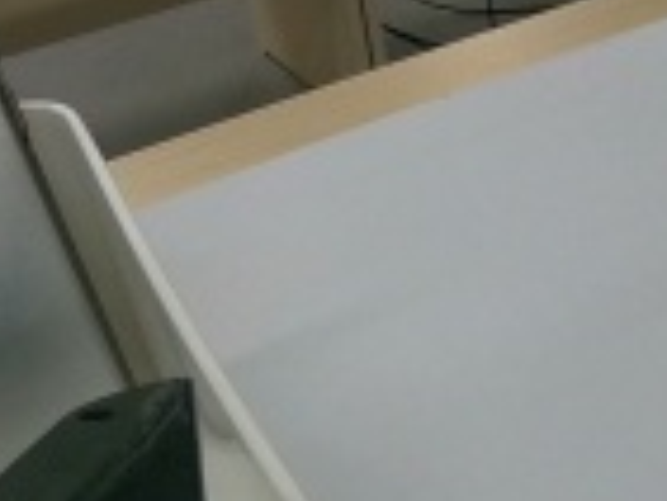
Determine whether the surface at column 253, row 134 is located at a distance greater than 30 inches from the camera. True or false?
false
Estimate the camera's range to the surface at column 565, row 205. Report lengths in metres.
0.381 metres
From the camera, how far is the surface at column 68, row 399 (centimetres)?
29.1 centimetres
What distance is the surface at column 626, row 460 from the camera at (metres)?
0.266 metres
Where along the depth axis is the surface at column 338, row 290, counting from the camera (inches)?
14.2 inches
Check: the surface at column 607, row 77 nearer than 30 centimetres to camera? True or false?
false
